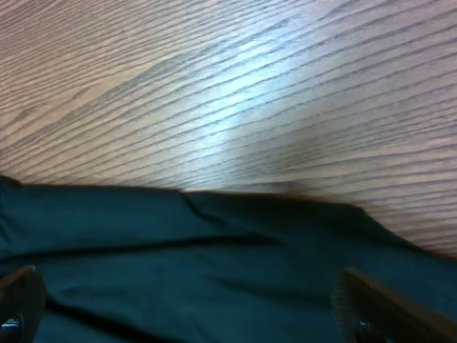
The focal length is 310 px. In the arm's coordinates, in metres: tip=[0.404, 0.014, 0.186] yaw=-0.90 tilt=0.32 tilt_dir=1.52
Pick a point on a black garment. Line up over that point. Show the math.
Black garment: at (169, 266)
Where the gripper would land: (240, 163)
Gap right in the image ≈ -0.067 m
Gap up in the image ≈ -0.108 m
Image right, in the arm's axes = (cos(yaw), sin(yaw)) = (cos(-0.90), sin(-0.90)) = (0.622, -0.783)
Image up, in the arm's axes = (-sin(yaw), cos(yaw)) = (0.783, 0.622)
Move = gap right × image right + gap up × image up = -0.067 × (0.622, -0.783) + (-0.108) × (0.783, 0.622) = (-0.126, -0.015) m
New position = tip + move = (0.404, 0.014) + (-0.126, -0.015) = (0.278, -0.001) m
Length of the move = √((-0.126)² + (-0.015)²) = 0.127 m
Lined up before moving (within 0.02 m)? 0.127 ≥ 0.02, so no
